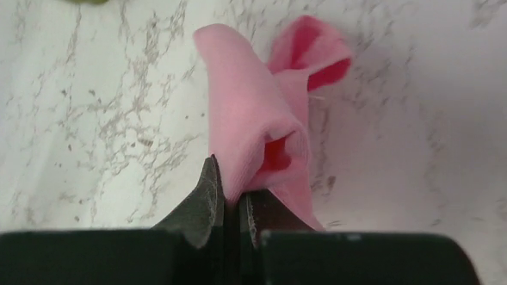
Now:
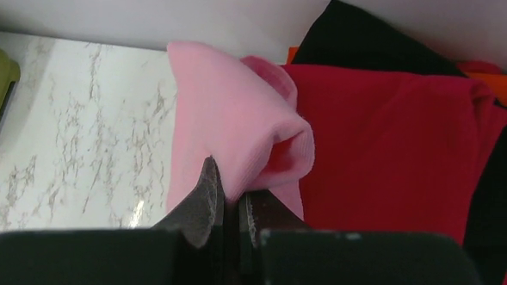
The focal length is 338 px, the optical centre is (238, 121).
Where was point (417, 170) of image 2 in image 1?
out of view
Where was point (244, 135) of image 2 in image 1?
moved
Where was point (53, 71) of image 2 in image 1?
out of view
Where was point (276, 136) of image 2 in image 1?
moved
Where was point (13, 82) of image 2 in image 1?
out of view
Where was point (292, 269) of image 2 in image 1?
on the gripper
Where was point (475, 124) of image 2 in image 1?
out of view
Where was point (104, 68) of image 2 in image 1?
out of view
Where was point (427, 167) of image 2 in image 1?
out of view
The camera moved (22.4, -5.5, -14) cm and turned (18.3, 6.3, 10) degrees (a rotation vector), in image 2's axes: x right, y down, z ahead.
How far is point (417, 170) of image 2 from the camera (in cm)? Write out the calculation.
Same point in image 1: out of view, so can't triangulate
Depth ≈ 23.2 cm
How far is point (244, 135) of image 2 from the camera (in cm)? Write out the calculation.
Same point in image 1: it moved, so can't triangulate
Depth ≈ 11.2 cm
